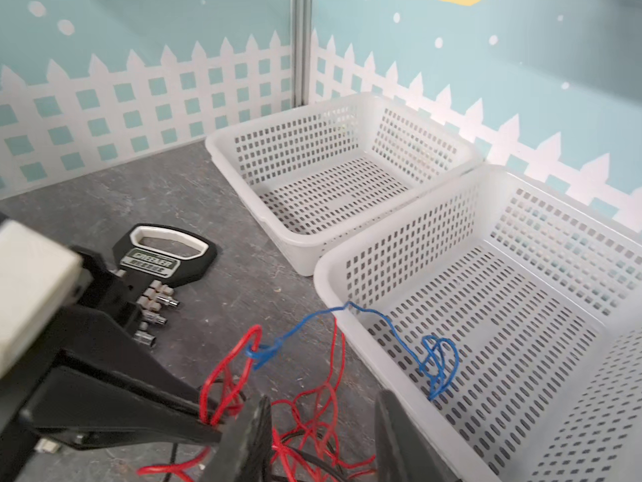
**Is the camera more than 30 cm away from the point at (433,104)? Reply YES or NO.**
YES

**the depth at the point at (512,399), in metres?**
About 0.352 m

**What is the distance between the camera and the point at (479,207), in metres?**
About 0.483 m

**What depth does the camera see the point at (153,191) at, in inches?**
About 22.0 in

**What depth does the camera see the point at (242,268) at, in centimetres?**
About 45.6 cm

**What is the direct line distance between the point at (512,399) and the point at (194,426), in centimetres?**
About 32.7 cm

